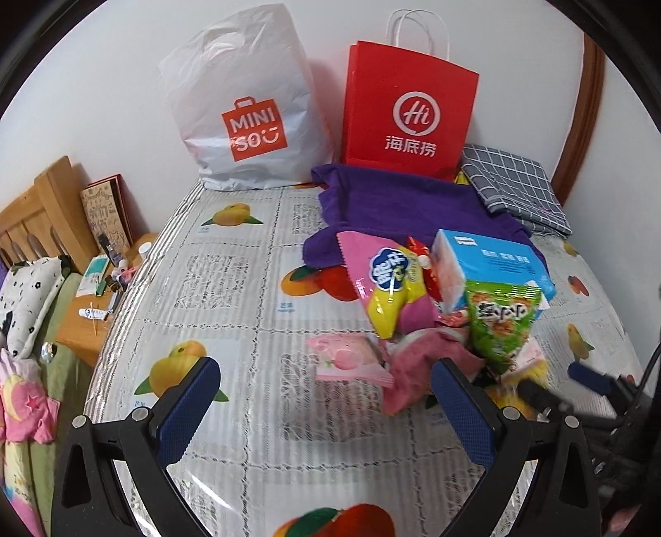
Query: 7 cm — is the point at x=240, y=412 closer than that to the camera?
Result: No.
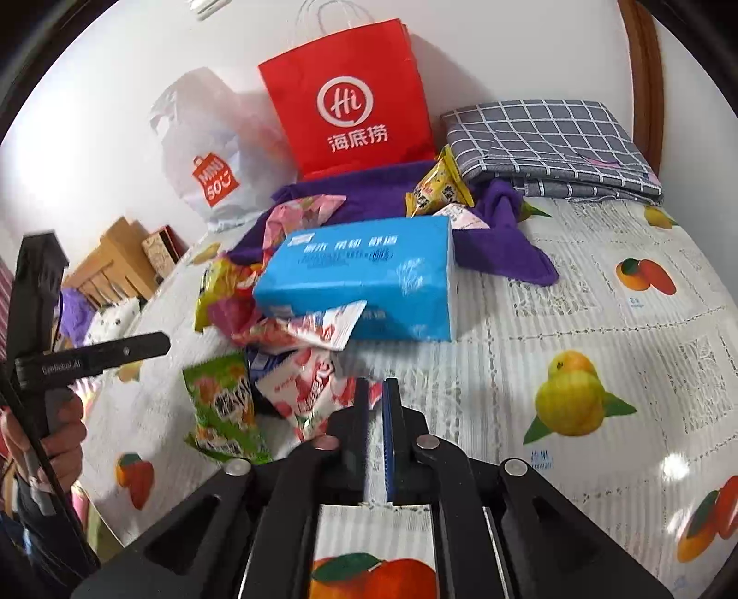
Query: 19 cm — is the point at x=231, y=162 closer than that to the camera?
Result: No.
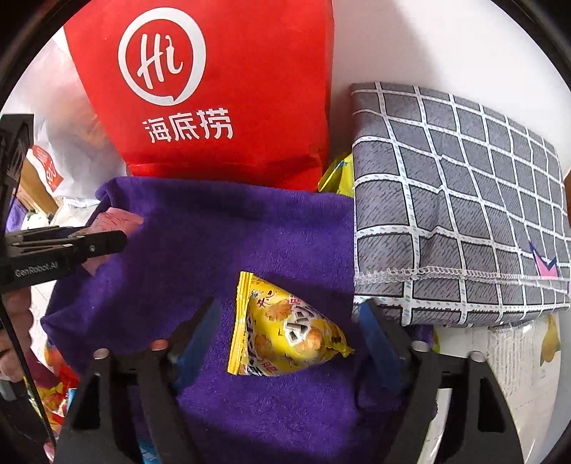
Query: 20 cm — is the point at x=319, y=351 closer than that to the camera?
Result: Yes.
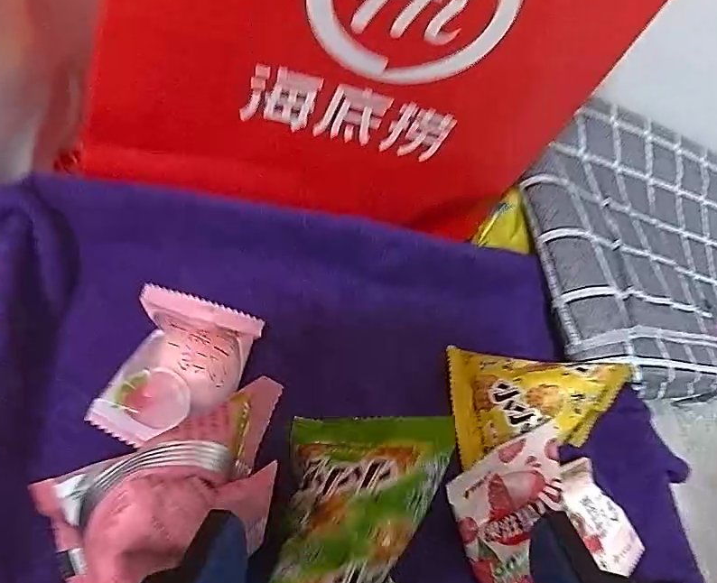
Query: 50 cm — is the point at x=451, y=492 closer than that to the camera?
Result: Yes.
